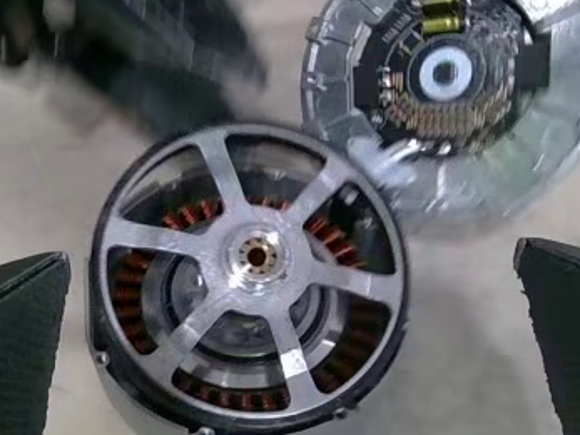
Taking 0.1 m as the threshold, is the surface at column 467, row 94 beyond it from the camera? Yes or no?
yes

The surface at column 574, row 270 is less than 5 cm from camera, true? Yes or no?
no

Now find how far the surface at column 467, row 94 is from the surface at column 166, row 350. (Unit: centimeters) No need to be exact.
12 cm

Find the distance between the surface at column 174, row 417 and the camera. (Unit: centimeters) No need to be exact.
16 cm

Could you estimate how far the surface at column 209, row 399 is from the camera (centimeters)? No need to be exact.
17 cm

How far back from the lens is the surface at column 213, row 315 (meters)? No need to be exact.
0.17 m

